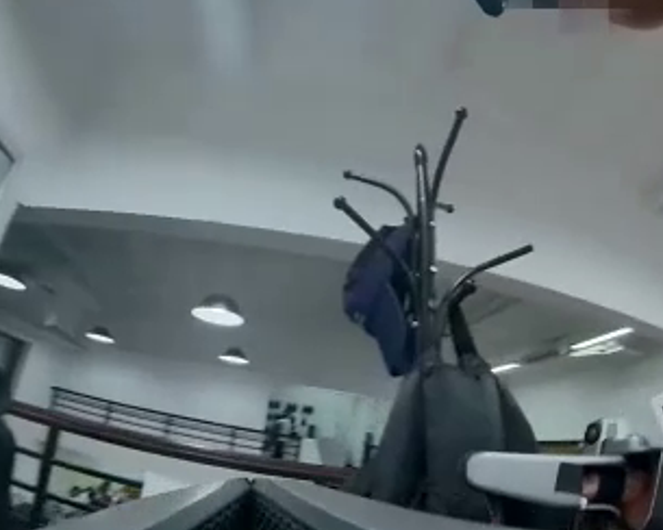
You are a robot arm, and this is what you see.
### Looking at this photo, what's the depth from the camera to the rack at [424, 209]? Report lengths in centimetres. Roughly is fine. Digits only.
65

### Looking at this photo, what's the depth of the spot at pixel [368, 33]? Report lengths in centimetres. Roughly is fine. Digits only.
211

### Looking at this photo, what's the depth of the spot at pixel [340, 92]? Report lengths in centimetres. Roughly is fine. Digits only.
239

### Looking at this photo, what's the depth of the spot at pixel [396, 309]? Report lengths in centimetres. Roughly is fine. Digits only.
54

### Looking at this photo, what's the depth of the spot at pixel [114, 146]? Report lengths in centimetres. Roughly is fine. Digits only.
178

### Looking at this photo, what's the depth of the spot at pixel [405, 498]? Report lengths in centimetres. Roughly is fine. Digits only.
31

